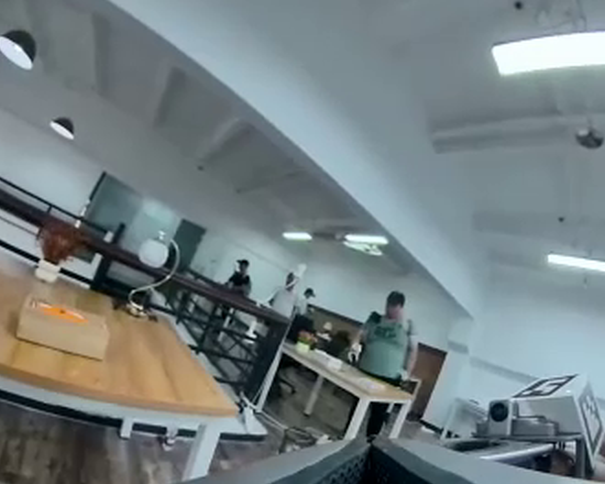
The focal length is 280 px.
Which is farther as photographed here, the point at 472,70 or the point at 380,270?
the point at 380,270

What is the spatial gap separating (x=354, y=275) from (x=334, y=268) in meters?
0.61

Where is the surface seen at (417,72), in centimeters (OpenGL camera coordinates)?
(119.3, 197.9, -283.0)

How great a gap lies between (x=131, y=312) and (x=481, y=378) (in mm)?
5370

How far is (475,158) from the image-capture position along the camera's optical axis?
3.28 m

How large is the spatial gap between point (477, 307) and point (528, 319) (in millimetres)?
1014

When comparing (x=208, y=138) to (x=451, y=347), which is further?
(x=208, y=138)

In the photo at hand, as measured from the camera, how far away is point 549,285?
3.83m

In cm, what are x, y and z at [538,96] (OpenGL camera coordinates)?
(229.0, 165.9, -215.6)

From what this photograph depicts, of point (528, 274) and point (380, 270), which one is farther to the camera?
point (380, 270)

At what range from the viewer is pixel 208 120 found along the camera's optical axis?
572.2 centimetres

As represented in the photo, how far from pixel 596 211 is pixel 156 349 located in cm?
478.1

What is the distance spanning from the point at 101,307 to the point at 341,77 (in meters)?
2.74

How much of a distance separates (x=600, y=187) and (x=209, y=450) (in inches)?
174.16

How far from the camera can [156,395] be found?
0.69m

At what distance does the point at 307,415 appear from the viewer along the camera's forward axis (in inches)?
121.84

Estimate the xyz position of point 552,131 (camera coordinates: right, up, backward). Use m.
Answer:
(2.598, 1.374, -2.255)

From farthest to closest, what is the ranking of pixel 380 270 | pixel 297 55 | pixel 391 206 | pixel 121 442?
1. pixel 380 270
2. pixel 391 206
3. pixel 297 55
4. pixel 121 442

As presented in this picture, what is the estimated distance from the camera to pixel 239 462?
1.64m

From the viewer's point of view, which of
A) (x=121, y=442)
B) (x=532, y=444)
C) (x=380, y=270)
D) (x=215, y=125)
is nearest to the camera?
(x=532, y=444)

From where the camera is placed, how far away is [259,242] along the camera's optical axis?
335.85 inches

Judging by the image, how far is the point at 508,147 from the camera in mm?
2672

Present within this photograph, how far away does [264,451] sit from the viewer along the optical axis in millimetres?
1900
